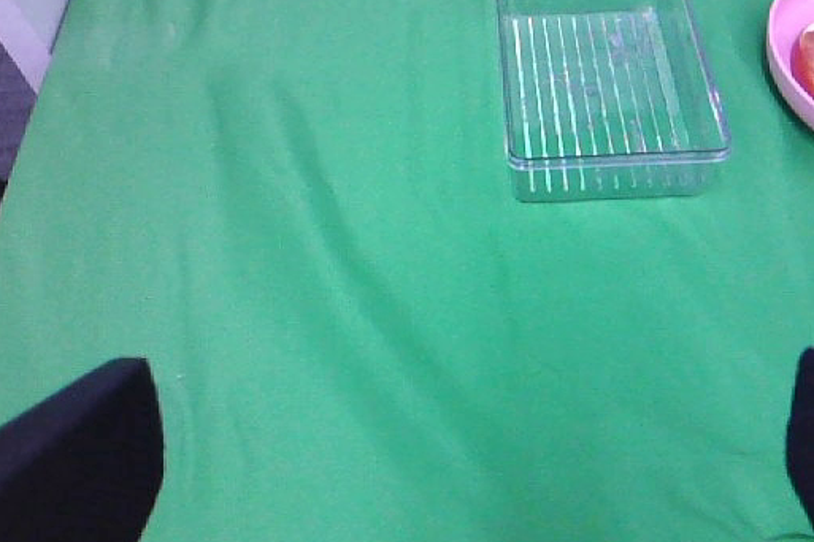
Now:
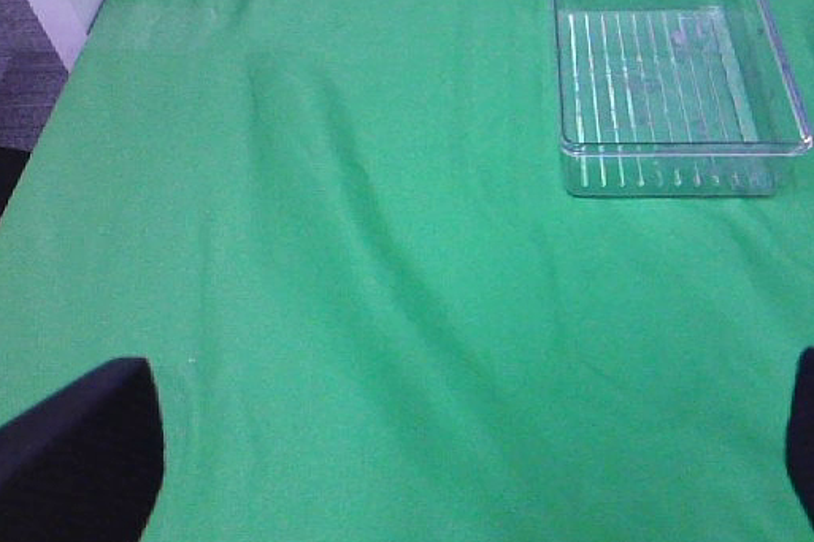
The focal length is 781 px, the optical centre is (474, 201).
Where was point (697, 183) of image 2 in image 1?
[633, 185]
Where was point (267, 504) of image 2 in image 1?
[259, 503]
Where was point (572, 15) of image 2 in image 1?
[516, 19]
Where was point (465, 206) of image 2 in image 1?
[424, 216]
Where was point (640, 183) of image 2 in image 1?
[582, 188]
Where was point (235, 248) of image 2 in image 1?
[212, 265]
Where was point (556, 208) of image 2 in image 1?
[506, 214]
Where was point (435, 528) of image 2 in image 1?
[409, 515]
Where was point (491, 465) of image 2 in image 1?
[455, 456]
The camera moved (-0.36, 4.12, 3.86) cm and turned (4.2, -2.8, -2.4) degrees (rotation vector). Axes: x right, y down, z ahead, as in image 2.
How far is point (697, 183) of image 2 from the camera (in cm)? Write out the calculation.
Match in image 1: (633, 185)
Lens distortion: small
With the camera's turn undone = (633, 185) rotated by (-4.2, 2.8, 2.4) degrees = (673, 250)
Parallax in y = 250 - 183 = 67 px
Pixels from centre = 250 - 201 = 49 px
Depth = (focal length * move down - pixels from centre * move ahead) / parallax = (781 * 4.12 - 49 * 3.86) / 67 = (3217.72 - 189.14) / 67 = 3028.58 / 67 = 45.2 cm
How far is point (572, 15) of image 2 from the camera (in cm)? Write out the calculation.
Match in image 1: (516, 19)
Lens distortion: small
With the camera's turn undone = (516, 19) rotated by (-4.2, 2.8, 2.4) degrees = (560, 81)
Parallax in y = 81 - 15 = 66 px
Pixels from centre = 81 - 201 = -120 px
Depth = (focal length * move down - pixels from centre * move ahead) / parallax = (781 * 4.12 - (-120) * 3.86) / 66 = (3217.72 - (-463.2)) / 66 = 3680.92 / 66 = 55.8 cm
